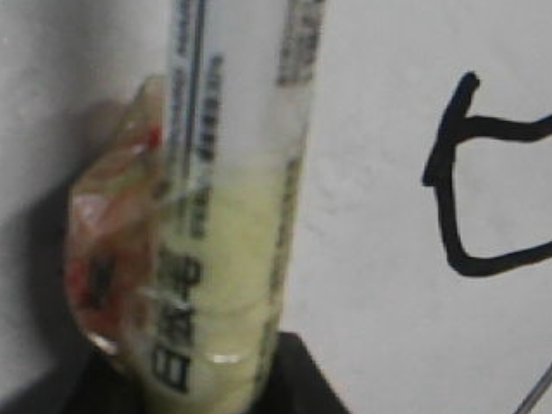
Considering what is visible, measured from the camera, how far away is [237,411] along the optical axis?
0.318 feet

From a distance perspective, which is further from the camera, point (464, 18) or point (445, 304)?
point (445, 304)

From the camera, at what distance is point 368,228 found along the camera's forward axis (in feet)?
0.46

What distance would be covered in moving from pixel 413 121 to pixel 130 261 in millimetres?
64

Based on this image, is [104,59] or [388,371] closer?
[104,59]

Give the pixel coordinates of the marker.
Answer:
(226, 121)

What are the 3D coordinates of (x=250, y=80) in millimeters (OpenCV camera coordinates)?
(-2, -12, 79)

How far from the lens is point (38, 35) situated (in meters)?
0.10

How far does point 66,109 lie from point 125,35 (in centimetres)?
1.2

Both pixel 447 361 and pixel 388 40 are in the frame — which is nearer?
pixel 388 40

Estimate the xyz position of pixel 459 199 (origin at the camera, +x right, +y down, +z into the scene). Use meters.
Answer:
(0.032, -0.001, 0.152)

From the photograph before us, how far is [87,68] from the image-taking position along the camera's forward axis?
0.333 feet

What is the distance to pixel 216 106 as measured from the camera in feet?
0.26

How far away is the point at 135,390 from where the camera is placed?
0.10m

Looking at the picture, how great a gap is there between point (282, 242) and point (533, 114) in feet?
0.27

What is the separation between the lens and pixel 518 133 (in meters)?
0.16

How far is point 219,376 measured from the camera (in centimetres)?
9.4

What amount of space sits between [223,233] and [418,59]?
0.207ft
